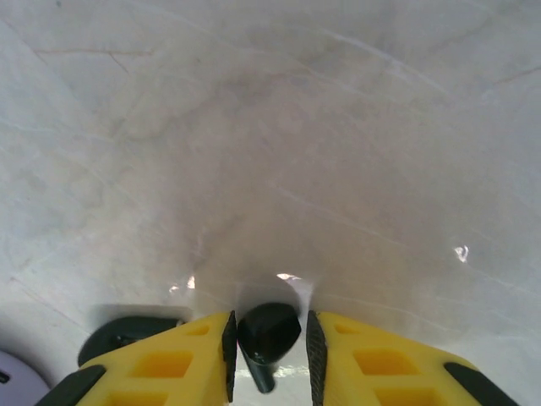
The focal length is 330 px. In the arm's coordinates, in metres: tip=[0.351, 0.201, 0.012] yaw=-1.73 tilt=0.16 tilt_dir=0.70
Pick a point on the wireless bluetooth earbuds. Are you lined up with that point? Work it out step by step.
Wireless bluetooth earbuds: pixel (270, 331)
Where the gripper would land: (271, 329)
Error right in the picture: about 0.000 m
Error up in the picture: about 0.005 m
Picture right, in the arm's axes = (cos(yaw), sin(yaw)) = (cos(-1.73), sin(-1.73)) = (-0.159, -0.987)
Picture up, in the arm's axes = (-sin(yaw), cos(yaw)) = (0.987, -0.159)
Move = error right * picture right + error up * picture up = 0.000 * (-0.159, -0.987) + 0.005 * (0.987, -0.159) = (0.005, -0.001) m
Goal = tip + move = (0.351, 0.201) + (0.005, -0.001) = (0.356, 0.200) m
Length of the move = sqrt(0.005^2 + (-0.001)^2) = 0.005 m
Lined up (within 0.02 m)? 0.005 < 0.02, so yes
